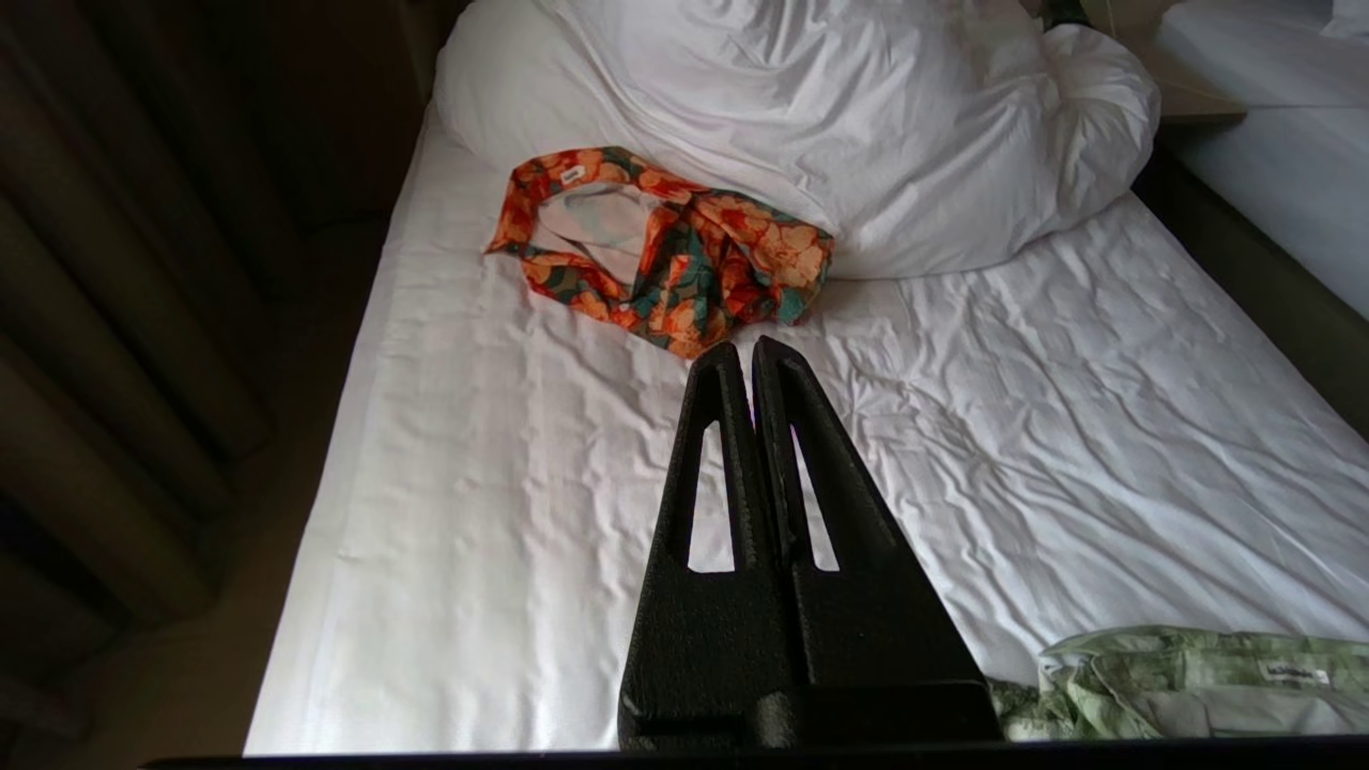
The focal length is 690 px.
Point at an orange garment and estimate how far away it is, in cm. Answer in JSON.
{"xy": [663, 251], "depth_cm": 81.9}
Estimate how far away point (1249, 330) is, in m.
0.89
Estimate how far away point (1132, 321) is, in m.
0.88
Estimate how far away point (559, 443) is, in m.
0.75
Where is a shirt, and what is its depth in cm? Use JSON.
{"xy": [1177, 680], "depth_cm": 56.7}
